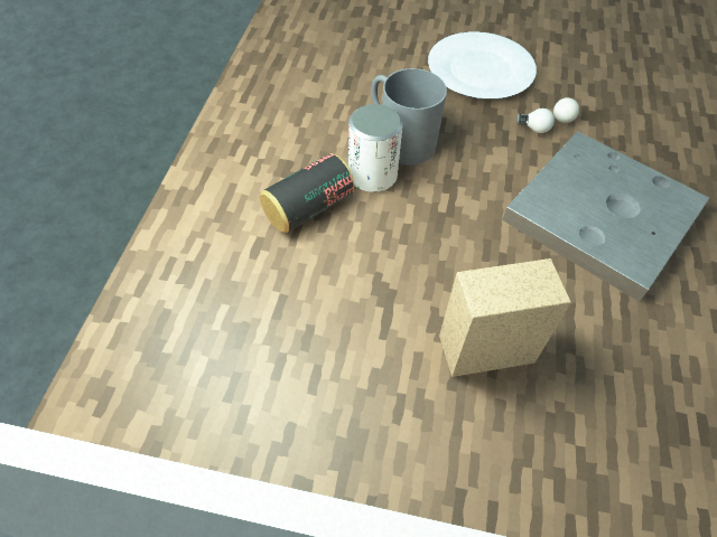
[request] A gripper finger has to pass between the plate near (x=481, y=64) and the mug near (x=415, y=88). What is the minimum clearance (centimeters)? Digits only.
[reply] 9.9
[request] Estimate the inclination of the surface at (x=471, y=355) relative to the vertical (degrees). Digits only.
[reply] 0
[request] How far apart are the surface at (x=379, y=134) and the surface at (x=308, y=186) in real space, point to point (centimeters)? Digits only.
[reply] 11.7
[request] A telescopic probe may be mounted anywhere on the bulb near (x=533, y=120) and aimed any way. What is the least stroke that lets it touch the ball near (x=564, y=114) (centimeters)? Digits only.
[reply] 1.2
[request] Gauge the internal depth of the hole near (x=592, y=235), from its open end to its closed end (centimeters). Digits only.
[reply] 0.7
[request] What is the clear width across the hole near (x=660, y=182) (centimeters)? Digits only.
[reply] 2.4
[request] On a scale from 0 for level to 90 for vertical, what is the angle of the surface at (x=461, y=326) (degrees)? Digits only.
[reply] 90
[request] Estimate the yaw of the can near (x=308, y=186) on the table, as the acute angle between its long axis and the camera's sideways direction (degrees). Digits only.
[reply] 39
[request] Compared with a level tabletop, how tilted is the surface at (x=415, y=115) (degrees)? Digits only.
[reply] 90
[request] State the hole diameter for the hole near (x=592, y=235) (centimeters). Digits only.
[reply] 3.5
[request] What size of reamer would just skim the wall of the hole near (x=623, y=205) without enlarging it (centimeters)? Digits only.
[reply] 4.7
